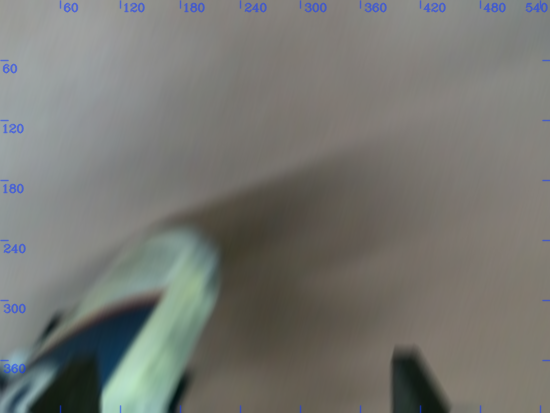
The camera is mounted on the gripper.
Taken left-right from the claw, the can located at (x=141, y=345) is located 6 centimetres left.
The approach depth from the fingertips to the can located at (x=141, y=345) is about 9 centimetres.
